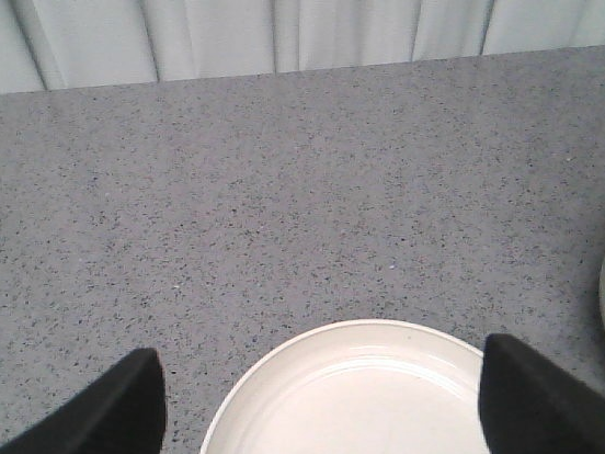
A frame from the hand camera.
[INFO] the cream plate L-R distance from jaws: 2.0 centimetres to the right.
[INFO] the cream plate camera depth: 31.9 centimetres.
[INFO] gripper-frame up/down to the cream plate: 14.8 centimetres down.
